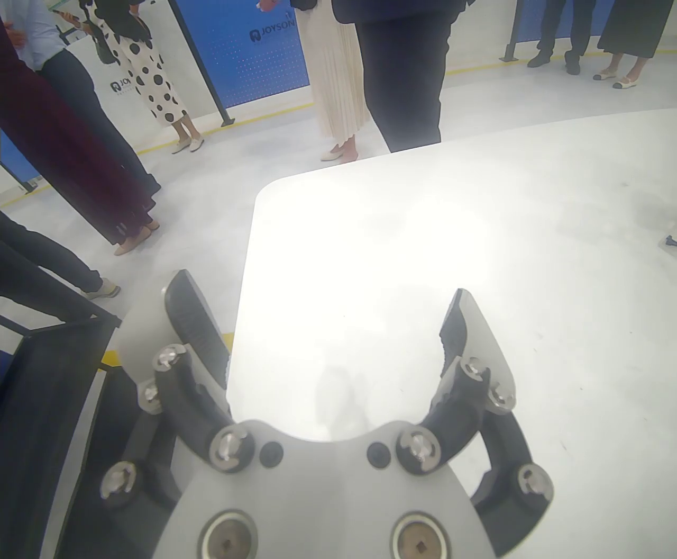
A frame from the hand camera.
[request] Pixel x=62, y=154 is how far from the camera? (Unit: centimetres) Tell me briefly.
[reply] Maybe 106.6 centimetres.
[request] Pixel x=113, y=297 is how far from the camera? (Unit: centimetres) Tell me briefly.
[reply] Maybe 131.8 centimetres.
[request] Pixel x=477, y=476 is how far from the camera? (Unit: centimetres) Tell me briefly.
[reply] Maybe 17.7 centimetres.
[request] Pixel x=296, y=244 is how far from the camera? (Unit: centimetres) Tell me briefly.
[reply] Maybe 36.0 centimetres.
[request] Pixel x=212, y=288 is how far from the camera? (Unit: centimetres) Tell me briefly.
[reply] Maybe 121.8 centimetres.
